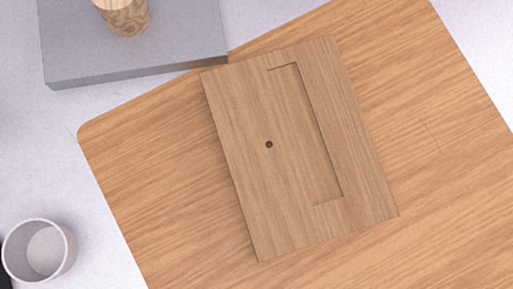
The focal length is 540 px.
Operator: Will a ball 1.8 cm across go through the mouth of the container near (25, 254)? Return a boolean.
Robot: True
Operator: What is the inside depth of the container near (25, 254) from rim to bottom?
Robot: 2.9 cm
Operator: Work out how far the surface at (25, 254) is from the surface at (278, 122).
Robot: 18.7 cm
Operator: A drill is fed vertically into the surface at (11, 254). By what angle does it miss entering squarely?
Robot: 86°
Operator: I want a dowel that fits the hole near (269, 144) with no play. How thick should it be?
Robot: 0.5 cm
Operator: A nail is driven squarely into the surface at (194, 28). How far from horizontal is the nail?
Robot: 90°
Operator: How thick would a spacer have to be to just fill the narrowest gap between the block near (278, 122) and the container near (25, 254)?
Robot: 10.7 cm
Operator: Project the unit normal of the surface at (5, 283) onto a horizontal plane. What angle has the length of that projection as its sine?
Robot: 34°
